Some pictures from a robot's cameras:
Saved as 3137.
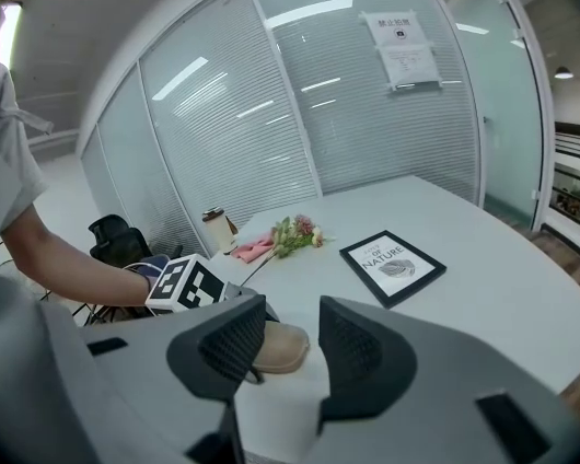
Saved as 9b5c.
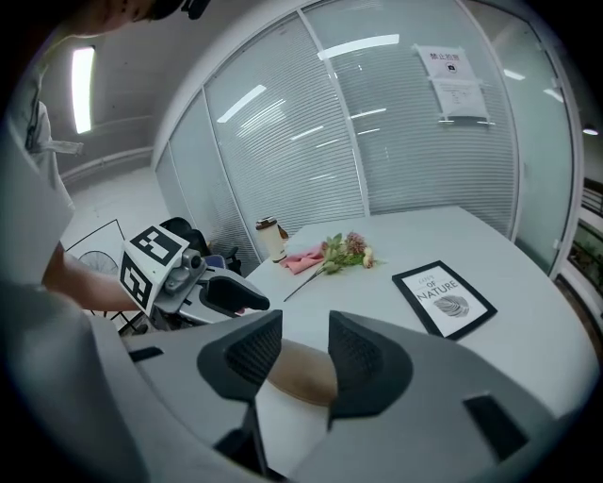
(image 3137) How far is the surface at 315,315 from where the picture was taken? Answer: approximately 29.5 cm
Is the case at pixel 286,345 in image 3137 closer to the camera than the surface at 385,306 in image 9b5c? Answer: yes
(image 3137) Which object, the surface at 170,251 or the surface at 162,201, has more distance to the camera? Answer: the surface at 170,251
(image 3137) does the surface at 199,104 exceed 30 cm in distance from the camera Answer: yes
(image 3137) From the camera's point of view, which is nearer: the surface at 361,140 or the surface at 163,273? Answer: the surface at 163,273
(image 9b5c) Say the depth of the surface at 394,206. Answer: approximately 74.6 cm
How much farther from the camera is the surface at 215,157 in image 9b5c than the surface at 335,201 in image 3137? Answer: 31.9 cm
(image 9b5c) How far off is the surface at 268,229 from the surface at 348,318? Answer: approximately 48.4 cm
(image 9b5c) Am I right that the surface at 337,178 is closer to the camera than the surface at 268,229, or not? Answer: no
